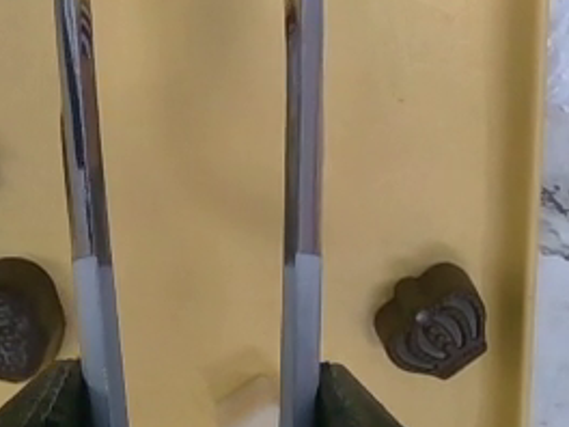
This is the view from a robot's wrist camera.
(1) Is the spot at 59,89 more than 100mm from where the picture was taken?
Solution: yes
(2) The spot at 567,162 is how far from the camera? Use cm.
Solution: approximately 21.3cm
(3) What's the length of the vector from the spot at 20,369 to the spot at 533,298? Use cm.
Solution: approximately 12.4cm
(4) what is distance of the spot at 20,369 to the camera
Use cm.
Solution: approximately 19.7cm
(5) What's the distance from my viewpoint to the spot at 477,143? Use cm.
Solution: approximately 20.7cm
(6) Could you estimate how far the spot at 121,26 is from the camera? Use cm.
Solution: approximately 19.4cm
